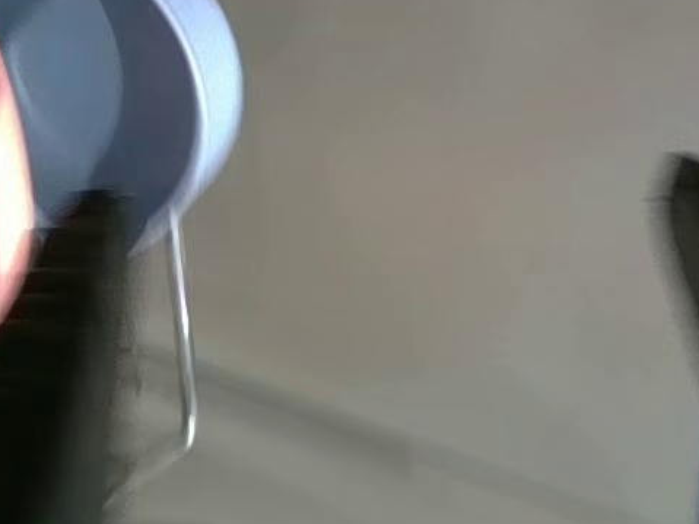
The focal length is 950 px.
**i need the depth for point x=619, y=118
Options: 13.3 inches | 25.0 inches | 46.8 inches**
13.3 inches

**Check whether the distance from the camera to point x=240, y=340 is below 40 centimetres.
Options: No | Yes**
No

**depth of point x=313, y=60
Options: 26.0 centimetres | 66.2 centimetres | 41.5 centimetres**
41.5 centimetres

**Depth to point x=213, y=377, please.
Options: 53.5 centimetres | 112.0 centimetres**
53.5 centimetres

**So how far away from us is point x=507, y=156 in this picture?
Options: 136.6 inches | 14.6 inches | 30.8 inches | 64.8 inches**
14.6 inches

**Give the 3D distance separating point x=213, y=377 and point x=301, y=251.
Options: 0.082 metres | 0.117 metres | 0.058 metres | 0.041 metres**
0.117 metres

